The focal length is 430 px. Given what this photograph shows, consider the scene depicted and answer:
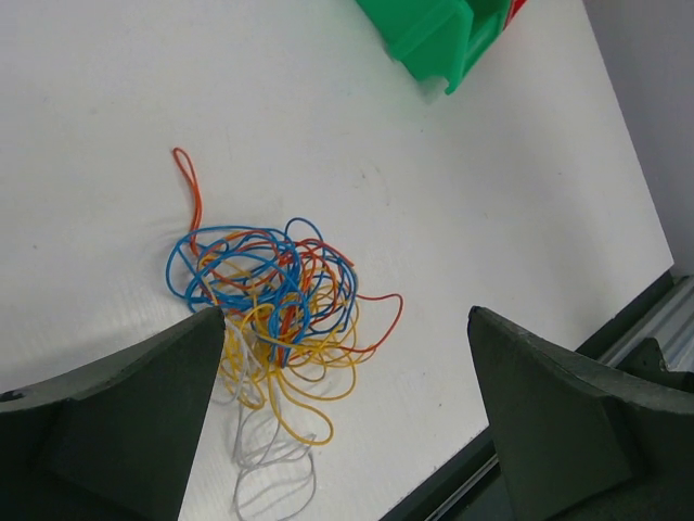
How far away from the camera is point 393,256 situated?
0.338 metres

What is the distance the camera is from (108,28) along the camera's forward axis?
0.251m

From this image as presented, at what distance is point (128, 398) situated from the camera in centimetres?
8.5

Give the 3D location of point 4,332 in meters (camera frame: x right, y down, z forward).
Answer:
(-0.165, 0.031, 0.201)

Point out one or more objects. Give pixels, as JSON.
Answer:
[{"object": "cables", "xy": [271, 299]}, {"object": "white strand", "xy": [260, 456]}]

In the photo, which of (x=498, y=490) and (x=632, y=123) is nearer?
(x=498, y=490)

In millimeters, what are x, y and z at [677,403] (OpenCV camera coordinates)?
(51, 21, 66)

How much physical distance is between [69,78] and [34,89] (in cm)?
1.9

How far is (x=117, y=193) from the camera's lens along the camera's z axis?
9.37 inches

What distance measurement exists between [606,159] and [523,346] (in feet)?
1.885

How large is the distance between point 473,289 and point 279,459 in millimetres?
219

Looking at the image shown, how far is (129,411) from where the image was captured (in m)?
0.086

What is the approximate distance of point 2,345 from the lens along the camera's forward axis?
200mm

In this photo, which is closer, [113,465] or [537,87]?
[113,465]

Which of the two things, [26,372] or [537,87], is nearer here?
[26,372]

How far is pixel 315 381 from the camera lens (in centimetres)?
28.2

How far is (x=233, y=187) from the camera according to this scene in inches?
10.88

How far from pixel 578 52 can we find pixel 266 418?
0.616 meters
